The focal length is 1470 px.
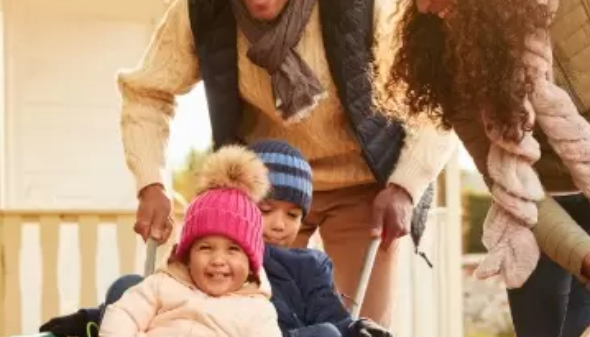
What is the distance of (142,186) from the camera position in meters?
3.89

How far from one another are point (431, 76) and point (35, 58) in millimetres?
5802

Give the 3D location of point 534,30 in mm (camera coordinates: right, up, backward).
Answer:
(519, 298, -3224)

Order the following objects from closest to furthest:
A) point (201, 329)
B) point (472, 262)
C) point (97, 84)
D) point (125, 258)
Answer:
point (201, 329) → point (125, 258) → point (97, 84) → point (472, 262)

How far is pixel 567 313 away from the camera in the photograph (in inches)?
135

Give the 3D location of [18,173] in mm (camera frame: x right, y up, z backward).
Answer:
(-1675, -29, -8850)

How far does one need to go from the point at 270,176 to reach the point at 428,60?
1.50 feet

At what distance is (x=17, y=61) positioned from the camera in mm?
8817

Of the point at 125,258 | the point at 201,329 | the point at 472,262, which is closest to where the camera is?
the point at 201,329

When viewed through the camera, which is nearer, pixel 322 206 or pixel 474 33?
pixel 474 33

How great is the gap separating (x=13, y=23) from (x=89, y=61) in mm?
580

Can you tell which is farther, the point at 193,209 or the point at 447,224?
the point at 447,224

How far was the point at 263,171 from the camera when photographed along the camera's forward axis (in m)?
3.23

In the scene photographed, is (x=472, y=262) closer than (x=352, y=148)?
No

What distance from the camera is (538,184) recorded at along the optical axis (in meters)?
3.35

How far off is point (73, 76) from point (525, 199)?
238 inches

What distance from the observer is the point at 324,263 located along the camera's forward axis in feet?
11.2

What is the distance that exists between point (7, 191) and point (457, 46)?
5742 mm

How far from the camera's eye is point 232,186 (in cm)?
319

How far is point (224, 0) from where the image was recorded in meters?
3.87

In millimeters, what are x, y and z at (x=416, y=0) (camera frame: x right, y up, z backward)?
(277, 383, -3394)

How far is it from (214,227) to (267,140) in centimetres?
51

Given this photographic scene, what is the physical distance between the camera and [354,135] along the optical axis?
383 cm
